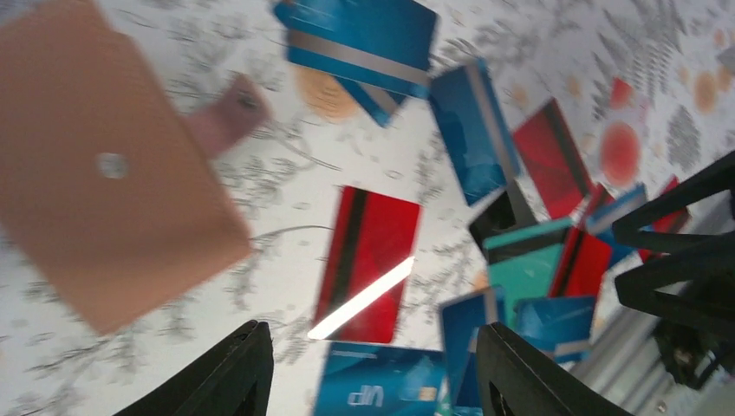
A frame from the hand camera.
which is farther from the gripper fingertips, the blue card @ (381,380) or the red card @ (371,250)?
blue card

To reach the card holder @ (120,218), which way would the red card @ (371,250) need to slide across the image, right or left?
left

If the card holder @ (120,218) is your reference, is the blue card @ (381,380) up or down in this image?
down

